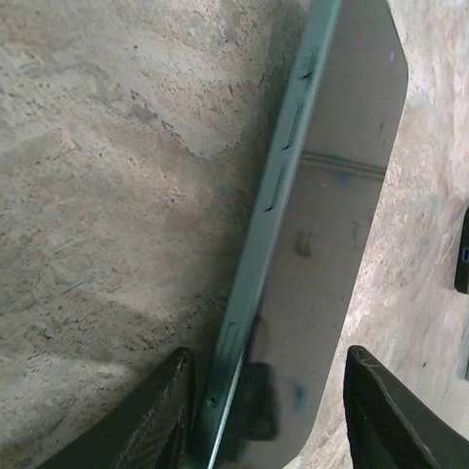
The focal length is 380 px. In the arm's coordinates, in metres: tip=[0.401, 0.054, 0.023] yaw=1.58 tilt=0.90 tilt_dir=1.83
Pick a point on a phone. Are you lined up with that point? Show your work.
Phone: at (333, 195)
Where the gripper would land if it went straight down: (262, 365)
Offset right in the image ≈ 0.030 m
Offset up in the image ≈ 0.039 m
Image right, in the arm's axes = (cos(yaw), sin(yaw)) = (cos(1.58), sin(1.58)) = (-0.009, 1.000)
Image up, in the arm's axes = (-sin(yaw), cos(yaw)) = (-1.000, -0.009)
Move = offset right × image right + offset up × image up = 0.030 × (-0.009, 1.000) + 0.039 × (-1.000, -0.009) = (-0.039, 0.030) m
Target = tip + move = (0.401, 0.054) + (-0.039, 0.030) = (0.362, 0.084) m
Distance to move = √((-0.039)² + 0.030²) = 0.049 m
Lined up (within 0.02 m)? 0.049 ≥ 0.02, so no
